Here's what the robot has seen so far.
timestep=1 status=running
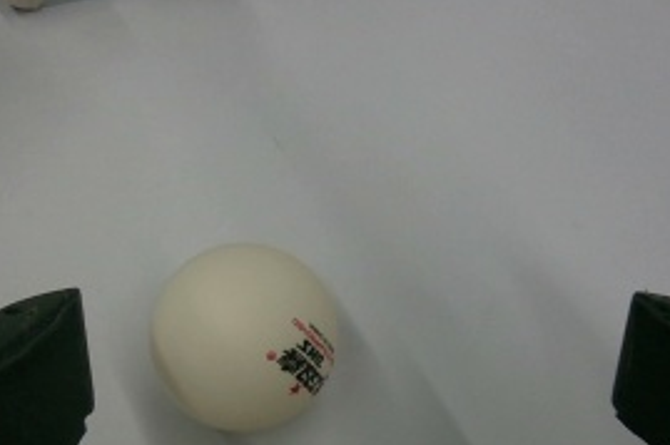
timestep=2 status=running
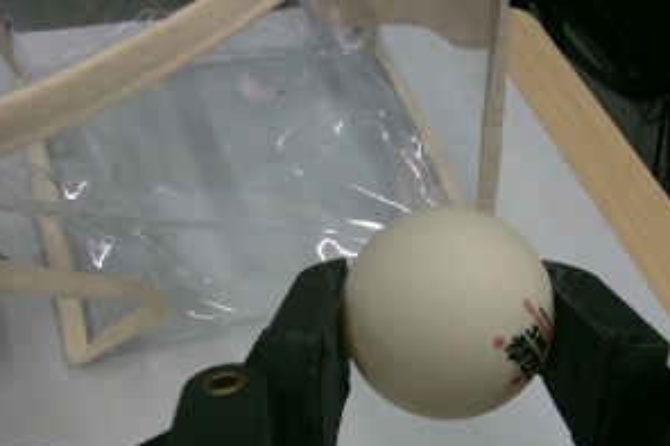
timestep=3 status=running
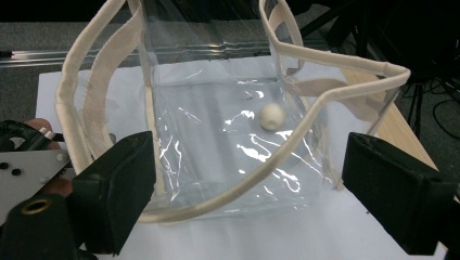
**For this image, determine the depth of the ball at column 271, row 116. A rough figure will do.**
around 370 millimeters

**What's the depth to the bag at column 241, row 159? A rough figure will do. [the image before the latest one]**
around 326 millimeters

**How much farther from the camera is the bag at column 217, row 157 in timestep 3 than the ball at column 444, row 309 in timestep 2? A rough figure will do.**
249 millimeters

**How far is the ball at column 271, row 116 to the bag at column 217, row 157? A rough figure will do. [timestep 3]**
around 111 millimeters

